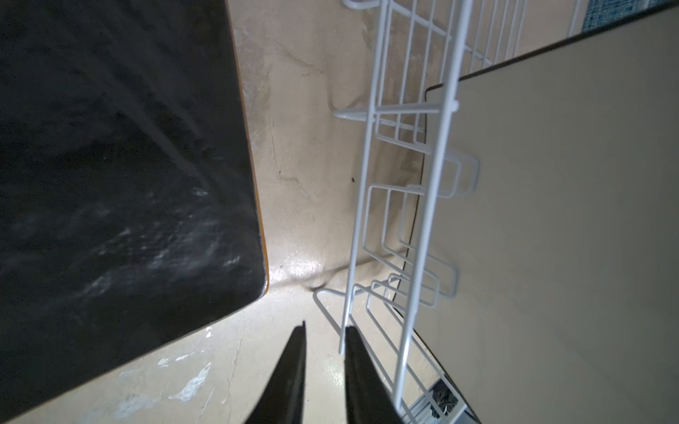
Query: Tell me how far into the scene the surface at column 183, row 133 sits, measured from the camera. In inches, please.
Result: 5.0in
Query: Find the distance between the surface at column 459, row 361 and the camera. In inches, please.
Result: 7.1in
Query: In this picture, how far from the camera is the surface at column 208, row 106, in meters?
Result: 0.130m
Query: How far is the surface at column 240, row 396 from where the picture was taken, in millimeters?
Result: 205mm
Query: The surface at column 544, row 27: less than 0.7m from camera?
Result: yes
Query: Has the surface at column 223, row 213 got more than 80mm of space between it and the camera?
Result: yes
